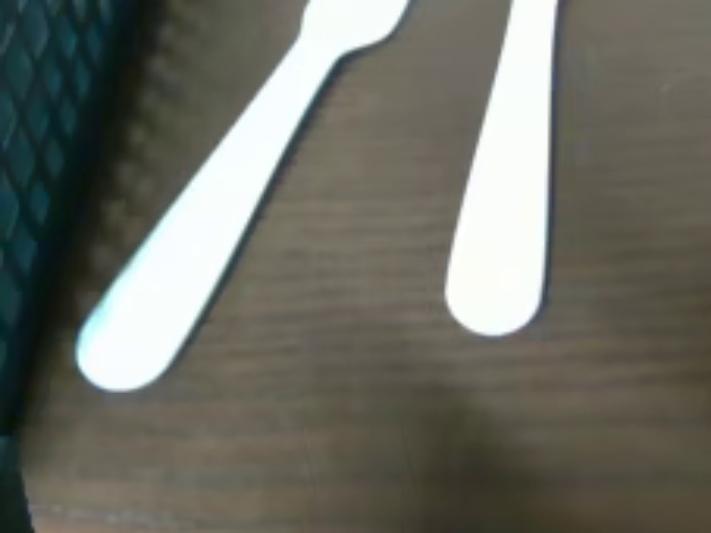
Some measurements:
- Guess how far pixel x=518, y=205 is from the lens. [centimeters]
- Approximately 25.1 centimeters
- I'm checking: pixel x=662, y=227 further than 10 centimeters from the camera?
- Yes
- What's the depth to pixel x=627, y=522? [centimeters]
- Approximately 21.0 centimeters
- Quick one: pixel x=696, y=531 or pixel x=493, y=174, which is farther out from the camera?
- Pixel x=493, y=174
